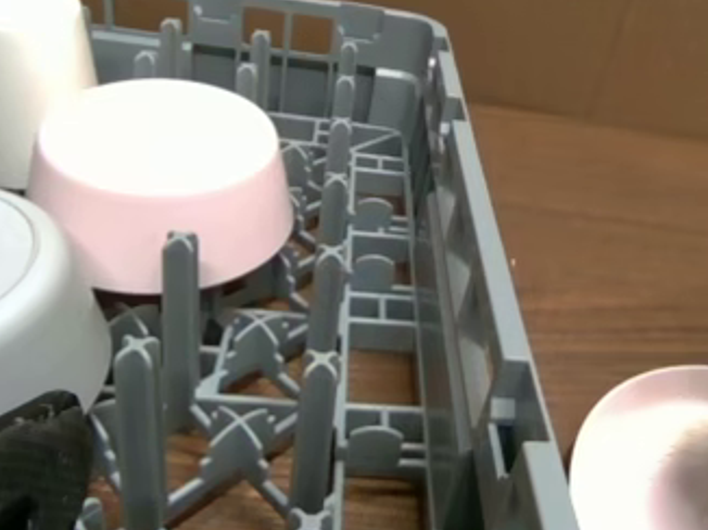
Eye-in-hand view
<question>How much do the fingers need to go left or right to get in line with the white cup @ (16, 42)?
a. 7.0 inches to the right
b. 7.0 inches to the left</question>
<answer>b</answer>
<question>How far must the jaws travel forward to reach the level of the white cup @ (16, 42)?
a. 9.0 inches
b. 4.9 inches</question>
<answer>a</answer>
